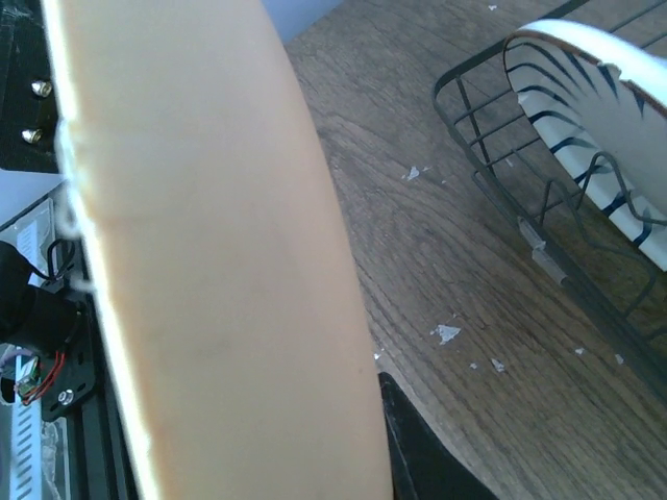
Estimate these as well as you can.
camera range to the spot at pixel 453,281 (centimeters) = 33.0
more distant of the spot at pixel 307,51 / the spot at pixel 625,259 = spot at pixel 307,51
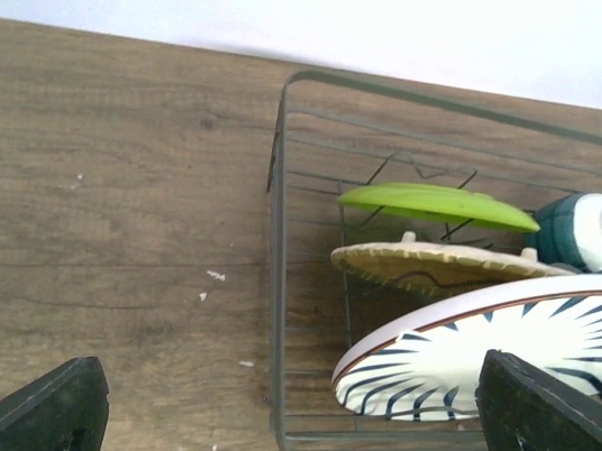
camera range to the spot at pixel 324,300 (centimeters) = 36.4
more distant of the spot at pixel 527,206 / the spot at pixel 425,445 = spot at pixel 527,206
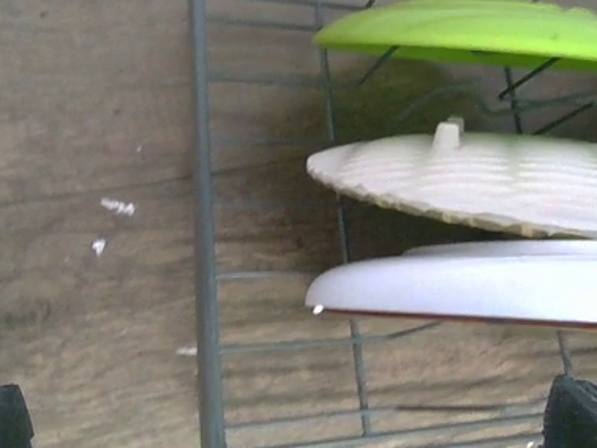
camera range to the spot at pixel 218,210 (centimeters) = 28.7
